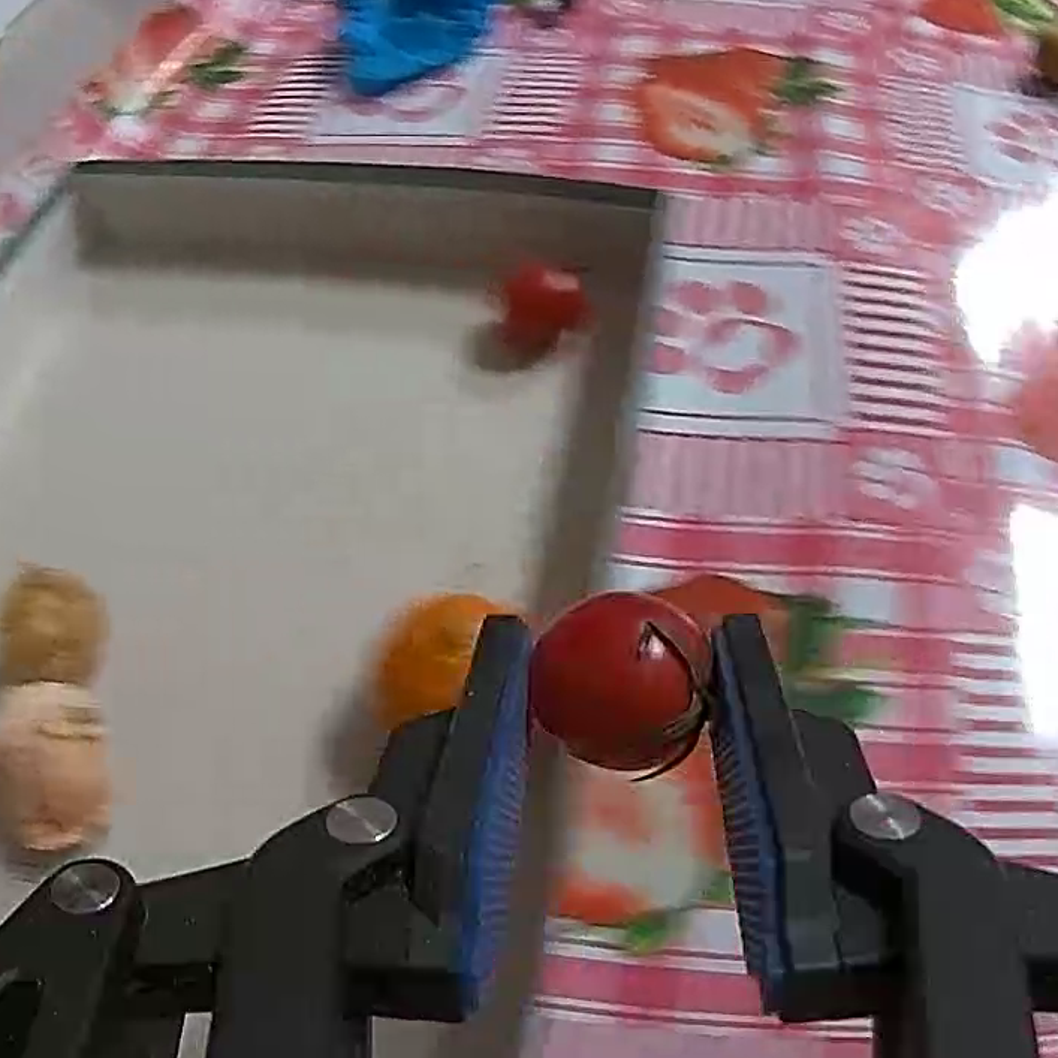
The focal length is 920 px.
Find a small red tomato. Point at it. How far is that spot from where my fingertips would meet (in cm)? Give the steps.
Where the fingertips would meet: pixel (614, 652), depth ≈ 13.1 cm
Small red tomato: pixel (618, 665), depth ≈ 10.7 cm
Forward = object depth - fingertip depth = 10.7 - 13.1 = -2.4 cm
Right of the fingertips ≈ 0.1 cm
Down from the fingertips ≈ -0.5 cm
Distance = √(forward² + right² + down²) = √((-2.4)² + 0.1² + (-0.5)²) = 2.5 cm
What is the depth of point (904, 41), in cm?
36.8
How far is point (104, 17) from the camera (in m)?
1.611
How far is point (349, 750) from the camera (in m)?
0.183
